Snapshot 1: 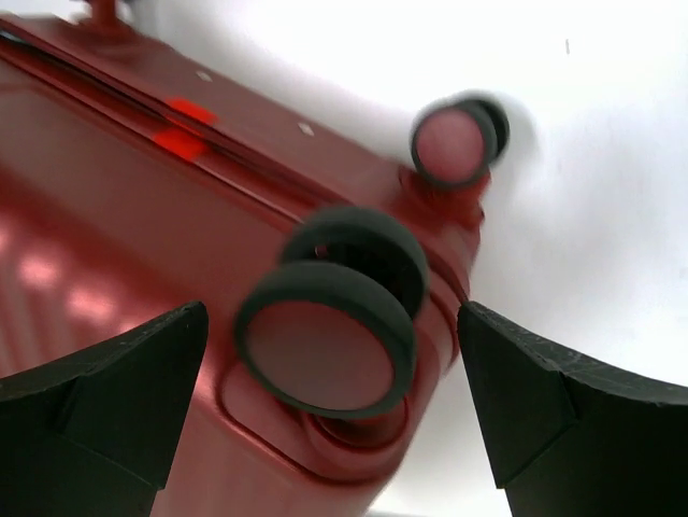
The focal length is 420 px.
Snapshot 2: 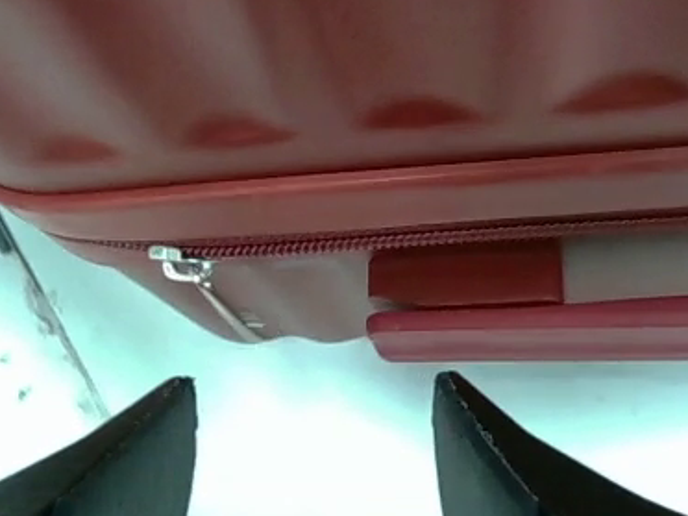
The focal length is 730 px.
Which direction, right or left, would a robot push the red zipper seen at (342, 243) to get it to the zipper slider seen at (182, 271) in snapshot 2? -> left
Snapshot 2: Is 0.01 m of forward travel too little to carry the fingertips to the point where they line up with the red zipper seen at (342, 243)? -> Yes.
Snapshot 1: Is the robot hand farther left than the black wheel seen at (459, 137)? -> Yes.
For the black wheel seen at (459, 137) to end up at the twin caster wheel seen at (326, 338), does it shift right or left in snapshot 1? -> left
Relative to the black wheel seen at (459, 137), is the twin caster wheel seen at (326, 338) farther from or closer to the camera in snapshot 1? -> closer
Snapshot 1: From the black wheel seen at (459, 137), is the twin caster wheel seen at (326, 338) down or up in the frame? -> down
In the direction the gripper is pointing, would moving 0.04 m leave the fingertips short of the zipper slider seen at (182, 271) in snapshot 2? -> No.
